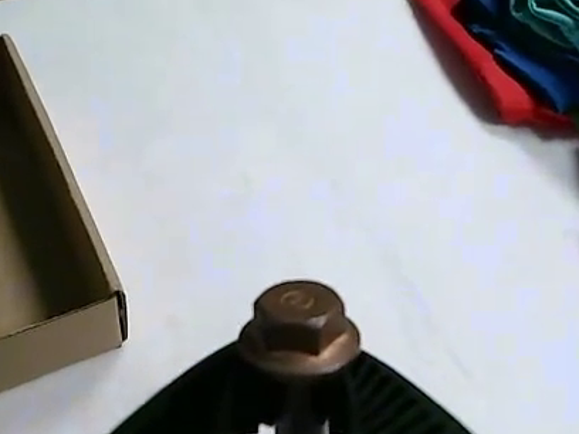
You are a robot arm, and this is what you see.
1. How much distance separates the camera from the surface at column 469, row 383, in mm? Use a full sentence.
The range from the camera to the surface at column 469, row 383 is 326 millimeters.
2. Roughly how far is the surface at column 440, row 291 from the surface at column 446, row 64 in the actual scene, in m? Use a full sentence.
The distance separating the surface at column 440, row 291 and the surface at column 446, row 64 is roughly 0.180 meters.
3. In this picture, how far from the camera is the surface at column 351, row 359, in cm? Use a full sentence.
In camera coordinates, the surface at column 351, row 359 has a depth of 11.5 centimeters.
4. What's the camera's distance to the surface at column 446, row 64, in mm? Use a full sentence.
The depth of the surface at column 446, row 64 is 451 millimeters.
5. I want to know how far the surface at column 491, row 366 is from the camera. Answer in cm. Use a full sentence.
The surface at column 491, row 366 lies at roughly 33.3 centimeters from the camera.
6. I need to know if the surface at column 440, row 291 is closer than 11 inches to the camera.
no
